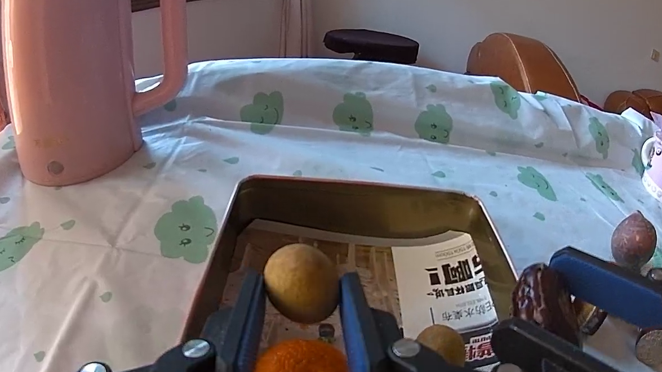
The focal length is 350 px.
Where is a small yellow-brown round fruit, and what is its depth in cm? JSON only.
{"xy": [300, 274], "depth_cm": 11.0}
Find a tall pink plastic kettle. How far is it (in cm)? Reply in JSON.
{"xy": [74, 102], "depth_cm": 24.0}
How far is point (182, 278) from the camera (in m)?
0.19
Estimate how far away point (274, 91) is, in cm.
36.0
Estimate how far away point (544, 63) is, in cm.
107.7
